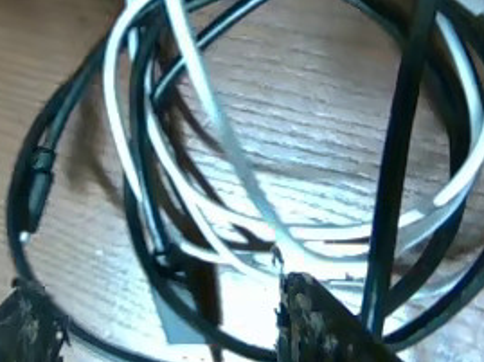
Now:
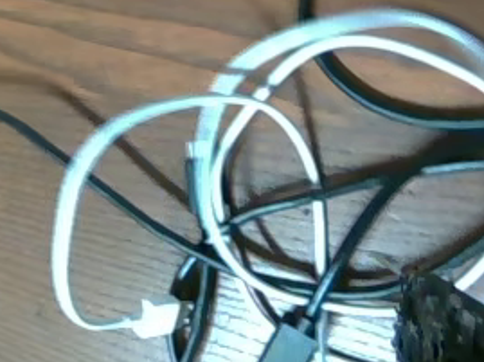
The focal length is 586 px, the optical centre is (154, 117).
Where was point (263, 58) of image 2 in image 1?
out of view
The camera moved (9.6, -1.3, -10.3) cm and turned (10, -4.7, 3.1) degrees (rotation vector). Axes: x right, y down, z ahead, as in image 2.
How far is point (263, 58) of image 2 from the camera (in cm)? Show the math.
In image 1: out of view, so can't triangulate
Estimated depth ≈ 20.9 cm
